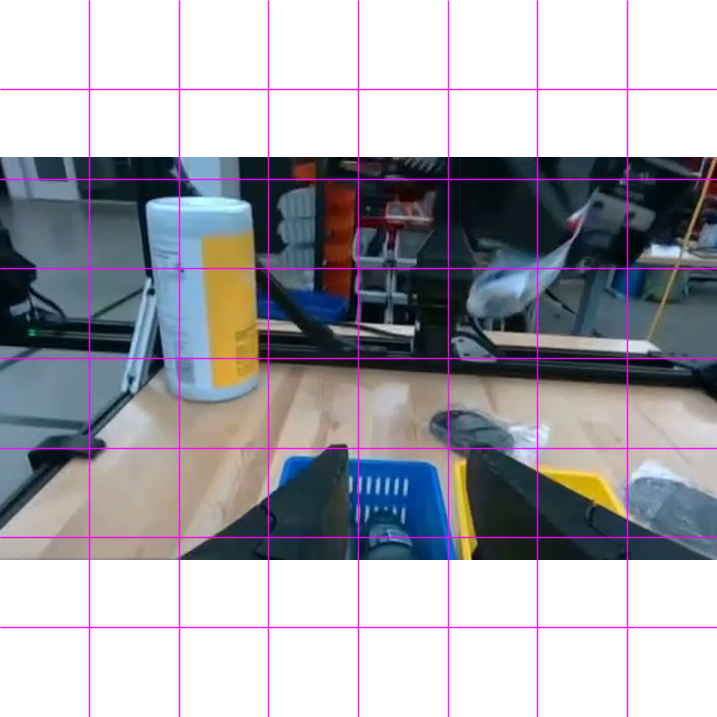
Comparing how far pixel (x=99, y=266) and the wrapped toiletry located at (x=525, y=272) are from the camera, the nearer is the wrapped toiletry located at (x=525, y=272).
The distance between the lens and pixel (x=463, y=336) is 69.3 cm.
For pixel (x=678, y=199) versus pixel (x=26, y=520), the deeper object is pixel (x=26, y=520).
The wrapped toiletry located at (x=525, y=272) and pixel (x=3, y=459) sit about 214.1 cm from each other.
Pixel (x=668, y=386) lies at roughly 64.7 cm from the camera.
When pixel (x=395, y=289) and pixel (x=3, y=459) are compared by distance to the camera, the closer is pixel (x=3, y=459).
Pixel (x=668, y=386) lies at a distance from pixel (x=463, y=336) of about 28.0 cm.
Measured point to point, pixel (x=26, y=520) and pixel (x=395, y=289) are 199.9 cm apart.
